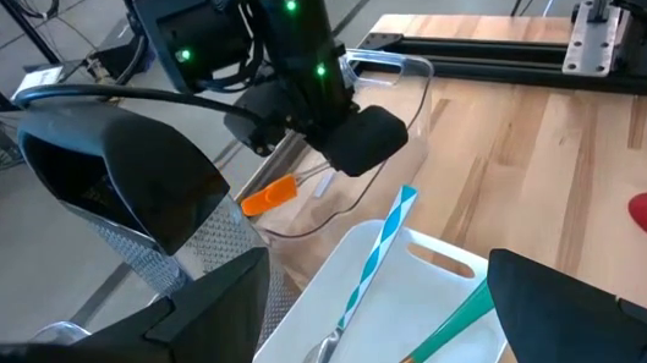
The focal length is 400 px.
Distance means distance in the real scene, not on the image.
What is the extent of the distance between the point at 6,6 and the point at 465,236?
3.37 m

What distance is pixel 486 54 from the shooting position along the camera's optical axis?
1.841ft

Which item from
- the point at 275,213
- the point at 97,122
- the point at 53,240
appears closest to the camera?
the point at 97,122

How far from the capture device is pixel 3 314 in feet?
5.31

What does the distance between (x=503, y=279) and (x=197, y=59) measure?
0.26m

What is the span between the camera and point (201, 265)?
0.796 ft

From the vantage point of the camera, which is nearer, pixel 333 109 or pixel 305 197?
pixel 333 109

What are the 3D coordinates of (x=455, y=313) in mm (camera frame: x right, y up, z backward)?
(89, -89, -259)

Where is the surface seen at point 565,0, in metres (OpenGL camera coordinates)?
(1.378, 1.030, -2.199)

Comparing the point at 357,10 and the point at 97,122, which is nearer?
the point at 97,122

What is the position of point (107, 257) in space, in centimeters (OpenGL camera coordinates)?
(-90.7, -32.0, -169.1)

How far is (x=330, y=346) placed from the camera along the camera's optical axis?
29.7 centimetres

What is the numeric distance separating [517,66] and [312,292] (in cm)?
42.1

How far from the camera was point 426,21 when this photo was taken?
675 mm

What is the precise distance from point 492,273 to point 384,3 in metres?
2.92

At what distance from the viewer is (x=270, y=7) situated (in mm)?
285

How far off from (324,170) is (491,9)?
2.33 meters

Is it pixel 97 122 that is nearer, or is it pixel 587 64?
pixel 97 122

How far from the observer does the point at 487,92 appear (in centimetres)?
51.5

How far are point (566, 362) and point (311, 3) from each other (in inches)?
10.95

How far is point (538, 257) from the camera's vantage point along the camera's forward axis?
0.34m

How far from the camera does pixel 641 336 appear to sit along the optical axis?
5.7 cm

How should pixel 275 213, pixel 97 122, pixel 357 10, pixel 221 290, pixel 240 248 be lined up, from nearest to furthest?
pixel 221 290
pixel 97 122
pixel 240 248
pixel 275 213
pixel 357 10
